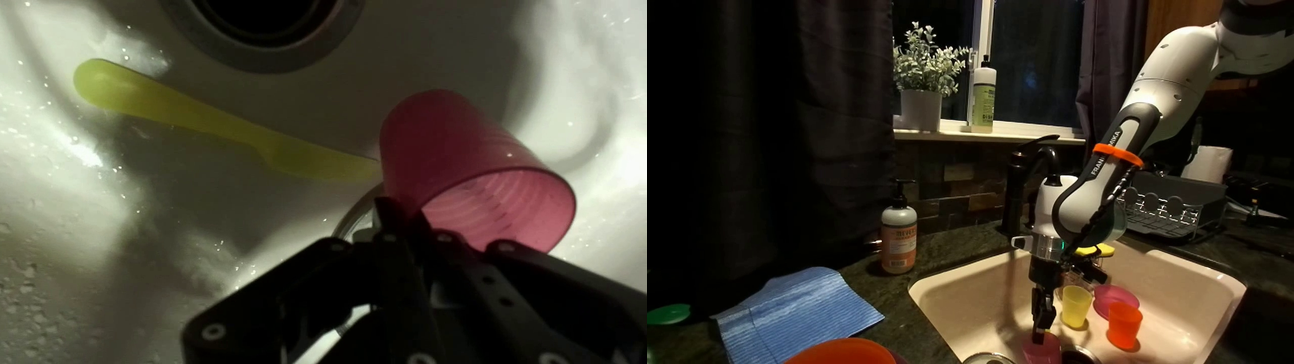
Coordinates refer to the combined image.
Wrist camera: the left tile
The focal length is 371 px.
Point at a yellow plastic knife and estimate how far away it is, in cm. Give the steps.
Pixel: (202, 117)
Edge pixels: (74, 73), (365, 181)
Span in the image = sqrt((365 - 74)**2 + (181 - 73)**2) = 310 px
Physical span ~ 17.0 cm
Depth = focal length * physical span / span in the image = 371 * 17.0 / 310 = 20.3 cm
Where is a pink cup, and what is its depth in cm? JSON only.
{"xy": [439, 136], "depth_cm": 15.0}
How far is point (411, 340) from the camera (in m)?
0.073
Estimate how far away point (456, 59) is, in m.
0.231
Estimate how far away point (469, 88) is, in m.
0.241
